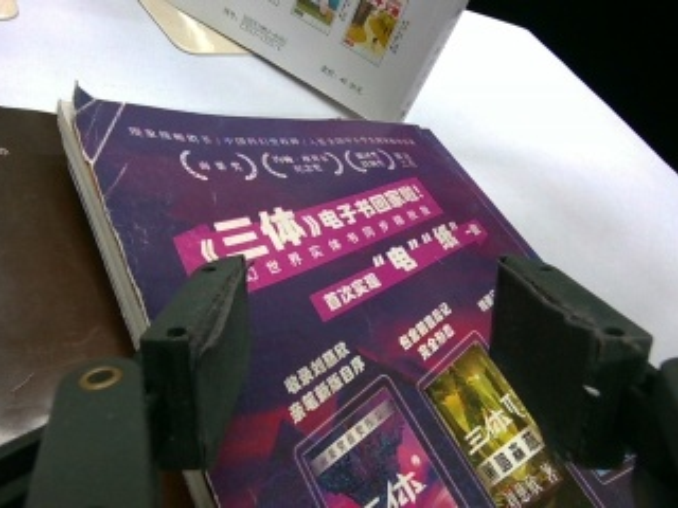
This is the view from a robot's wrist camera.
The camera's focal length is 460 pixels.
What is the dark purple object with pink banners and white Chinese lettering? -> A paperback book or magazine
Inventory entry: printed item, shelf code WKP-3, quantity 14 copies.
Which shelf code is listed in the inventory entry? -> WKP-3
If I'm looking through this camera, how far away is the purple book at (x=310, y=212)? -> About 174 mm
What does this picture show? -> A robot gripper's two dark jaws are over a purple Chinese-language publication on a white surface, with other printed items nearby.
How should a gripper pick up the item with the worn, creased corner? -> Grip it gently by its closed edges so the worn cover doesn't bend or tear further.
